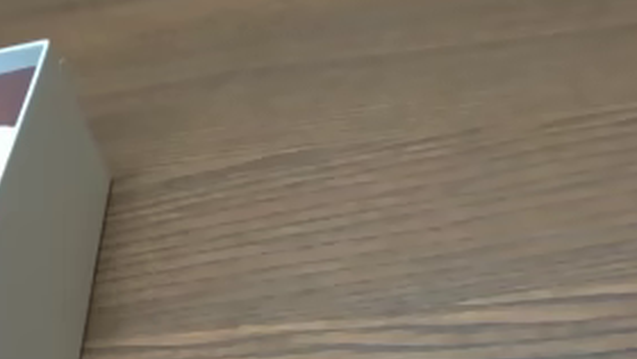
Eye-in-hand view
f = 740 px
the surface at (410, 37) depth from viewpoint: 49 centimeters
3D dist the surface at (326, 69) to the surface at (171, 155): 12 centimeters
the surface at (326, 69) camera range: 47 centimeters
